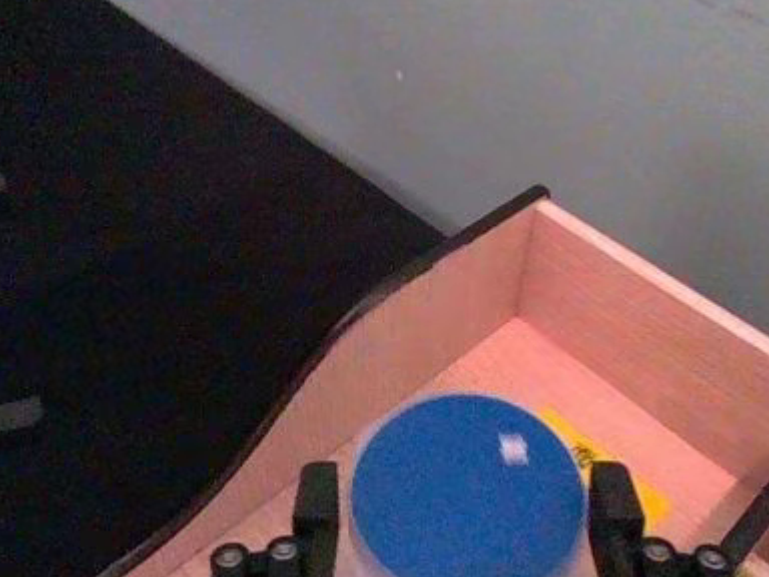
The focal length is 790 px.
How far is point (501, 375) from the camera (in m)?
0.27
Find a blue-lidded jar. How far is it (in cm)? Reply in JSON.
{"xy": [467, 495], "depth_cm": 15.2}
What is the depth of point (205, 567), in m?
0.22
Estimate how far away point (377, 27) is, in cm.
42.2
